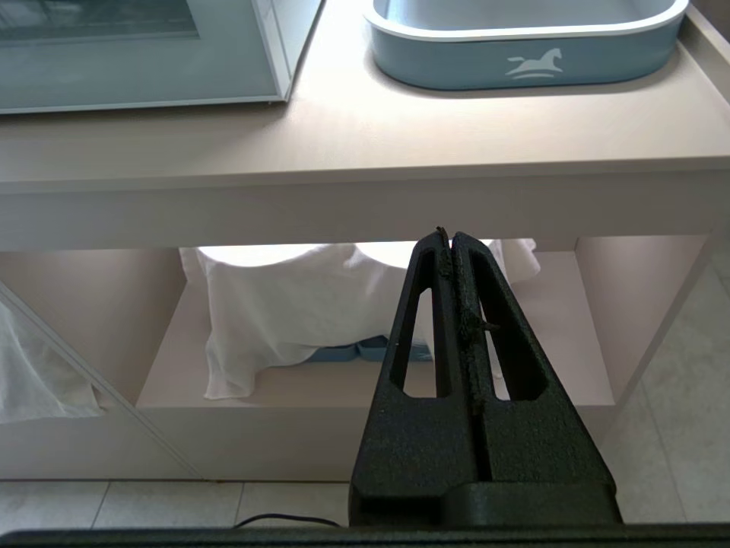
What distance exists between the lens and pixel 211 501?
1.150 metres

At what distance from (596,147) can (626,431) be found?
943mm

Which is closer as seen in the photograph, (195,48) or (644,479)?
(195,48)

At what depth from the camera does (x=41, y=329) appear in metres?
0.713

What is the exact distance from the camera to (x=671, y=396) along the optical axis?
1.153 meters

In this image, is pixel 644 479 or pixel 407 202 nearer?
pixel 407 202

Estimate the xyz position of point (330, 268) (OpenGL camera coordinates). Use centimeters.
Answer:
(-4.9, 0.8, -74.1)

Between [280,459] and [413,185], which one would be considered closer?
[413,185]

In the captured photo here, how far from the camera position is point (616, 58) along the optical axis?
0.470 metres

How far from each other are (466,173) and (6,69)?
45.8 centimetres

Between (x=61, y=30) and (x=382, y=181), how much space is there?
1.072ft

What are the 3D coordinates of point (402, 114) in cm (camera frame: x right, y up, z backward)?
(3.8, 15.8, -49.2)

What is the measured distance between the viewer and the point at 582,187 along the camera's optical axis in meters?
0.440

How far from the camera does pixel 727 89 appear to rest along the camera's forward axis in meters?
0.444

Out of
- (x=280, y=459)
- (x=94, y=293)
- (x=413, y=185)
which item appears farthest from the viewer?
(x=280, y=459)

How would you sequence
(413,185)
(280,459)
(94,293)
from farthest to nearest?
(280,459)
(94,293)
(413,185)

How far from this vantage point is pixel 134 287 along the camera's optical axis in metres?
0.896

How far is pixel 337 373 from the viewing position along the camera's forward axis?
2.872ft

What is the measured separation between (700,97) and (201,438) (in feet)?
3.140

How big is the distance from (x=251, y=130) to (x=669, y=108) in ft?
1.330

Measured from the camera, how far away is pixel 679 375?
1.182 metres

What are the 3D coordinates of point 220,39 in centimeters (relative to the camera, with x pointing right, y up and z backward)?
(-13.2, 21.6, -47.2)

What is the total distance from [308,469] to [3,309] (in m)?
0.631
